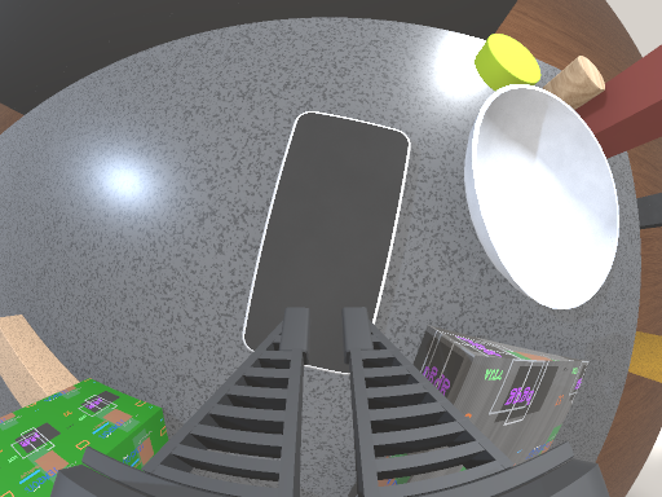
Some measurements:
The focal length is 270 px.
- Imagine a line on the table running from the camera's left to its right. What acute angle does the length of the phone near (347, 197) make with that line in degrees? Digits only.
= 77
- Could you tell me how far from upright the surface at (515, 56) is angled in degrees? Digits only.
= 90
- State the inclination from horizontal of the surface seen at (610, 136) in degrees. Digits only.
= 90
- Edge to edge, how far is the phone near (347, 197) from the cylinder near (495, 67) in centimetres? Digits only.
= 10
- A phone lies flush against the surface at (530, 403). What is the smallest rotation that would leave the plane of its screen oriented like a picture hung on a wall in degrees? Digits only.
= 72
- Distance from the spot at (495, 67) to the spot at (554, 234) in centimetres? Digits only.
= 14
